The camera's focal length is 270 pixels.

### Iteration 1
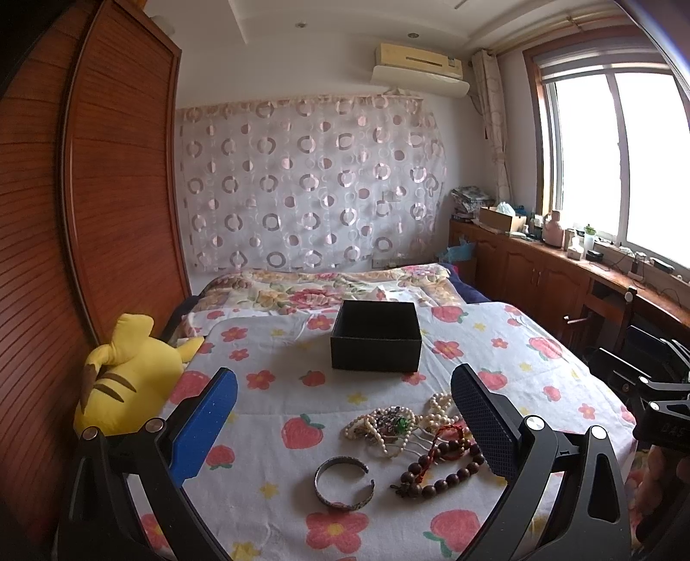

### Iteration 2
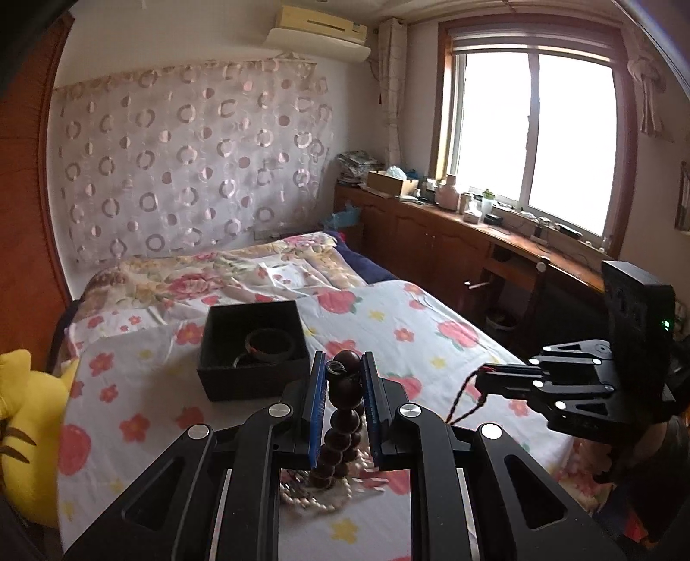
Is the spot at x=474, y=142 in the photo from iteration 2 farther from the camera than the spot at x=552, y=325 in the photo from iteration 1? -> Yep.
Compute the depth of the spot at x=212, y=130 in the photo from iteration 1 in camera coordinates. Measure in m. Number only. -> 1.7
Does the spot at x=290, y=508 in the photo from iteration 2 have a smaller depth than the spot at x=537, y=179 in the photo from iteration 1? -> Yep.
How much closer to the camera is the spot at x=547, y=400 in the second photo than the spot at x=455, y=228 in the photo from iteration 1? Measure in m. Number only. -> 2.1
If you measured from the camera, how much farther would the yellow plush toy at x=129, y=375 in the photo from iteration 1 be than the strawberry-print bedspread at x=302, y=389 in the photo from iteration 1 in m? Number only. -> 0.1
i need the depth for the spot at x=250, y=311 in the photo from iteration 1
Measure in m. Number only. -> 1.1
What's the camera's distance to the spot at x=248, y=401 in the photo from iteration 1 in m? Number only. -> 0.3
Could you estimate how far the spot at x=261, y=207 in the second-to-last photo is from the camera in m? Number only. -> 2.0
